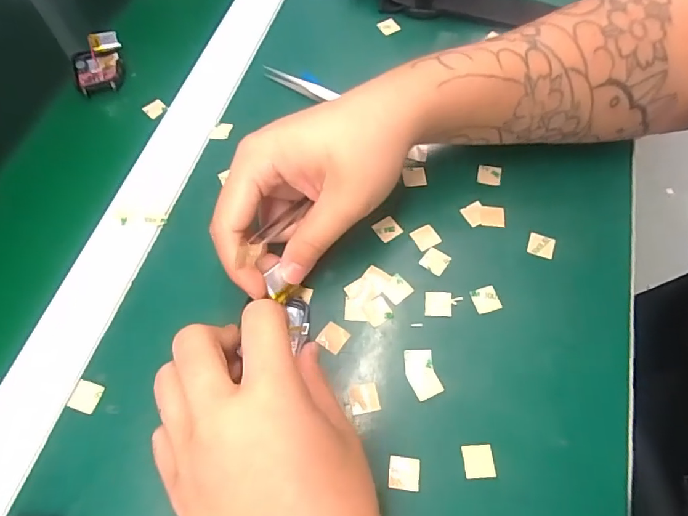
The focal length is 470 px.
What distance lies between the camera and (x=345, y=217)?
9.92 inches

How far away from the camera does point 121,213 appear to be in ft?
1.042

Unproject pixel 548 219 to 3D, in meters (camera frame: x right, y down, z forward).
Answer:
(0.134, -0.025, 0.310)

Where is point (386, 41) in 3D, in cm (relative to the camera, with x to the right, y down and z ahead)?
(3.6, -18.1, 39.7)

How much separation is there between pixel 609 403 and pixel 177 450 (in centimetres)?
22.3

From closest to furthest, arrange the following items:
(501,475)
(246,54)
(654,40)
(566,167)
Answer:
(501,475) → (654,40) → (566,167) → (246,54)

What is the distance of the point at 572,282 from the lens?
288 mm

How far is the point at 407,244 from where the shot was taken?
304 mm

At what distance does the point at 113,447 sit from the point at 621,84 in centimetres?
35.3

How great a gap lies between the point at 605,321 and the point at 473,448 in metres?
0.110

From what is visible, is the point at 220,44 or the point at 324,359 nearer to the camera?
the point at 324,359

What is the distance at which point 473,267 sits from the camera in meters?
0.295

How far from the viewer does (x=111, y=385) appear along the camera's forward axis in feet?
0.873

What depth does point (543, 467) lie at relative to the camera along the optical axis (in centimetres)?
24.4

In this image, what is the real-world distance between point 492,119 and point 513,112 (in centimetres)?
1.3

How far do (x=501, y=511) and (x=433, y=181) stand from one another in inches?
7.98

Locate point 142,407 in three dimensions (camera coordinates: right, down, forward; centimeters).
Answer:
(-11.2, 8.3, 26.3)

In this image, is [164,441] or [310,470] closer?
[310,470]

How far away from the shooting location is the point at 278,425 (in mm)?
184

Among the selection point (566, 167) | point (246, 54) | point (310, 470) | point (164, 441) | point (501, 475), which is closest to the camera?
point (310, 470)

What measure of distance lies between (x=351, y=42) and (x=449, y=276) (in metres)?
0.222

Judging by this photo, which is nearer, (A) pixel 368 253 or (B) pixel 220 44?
(A) pixel 368 253

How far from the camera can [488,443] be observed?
0.249 metres
